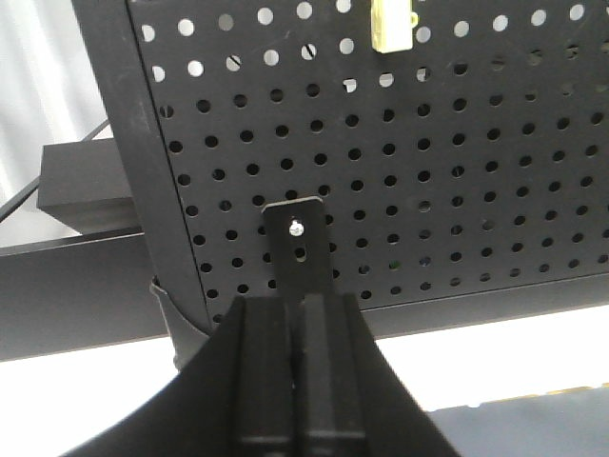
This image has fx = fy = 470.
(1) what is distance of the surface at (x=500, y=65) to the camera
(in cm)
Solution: Somewhere near 20.7 cm.
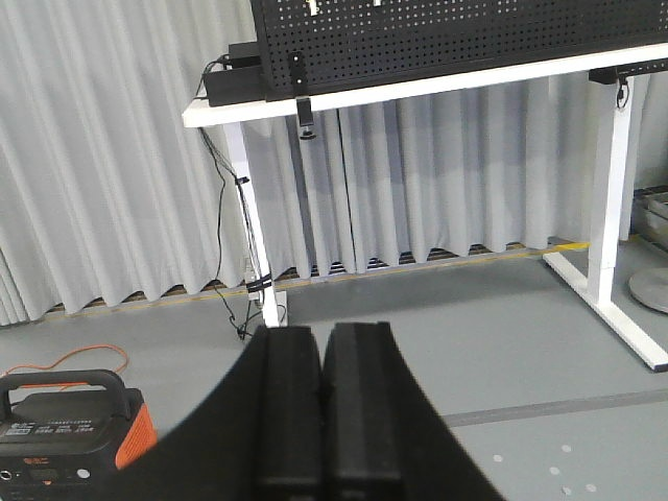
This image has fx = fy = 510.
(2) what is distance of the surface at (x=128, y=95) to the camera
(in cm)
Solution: Somewhere near 177.4 cm.
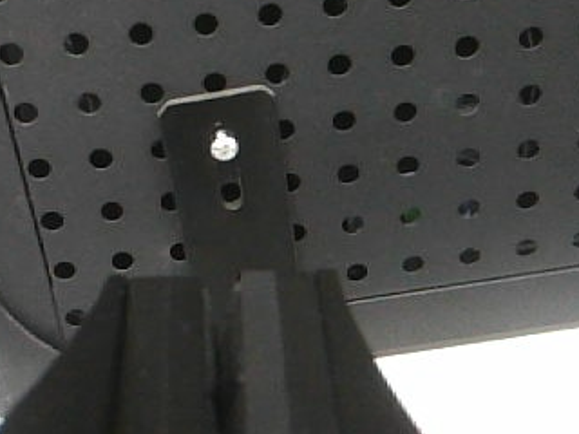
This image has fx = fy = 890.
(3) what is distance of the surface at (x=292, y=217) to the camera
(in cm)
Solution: Somewhere near 24.2 cm.
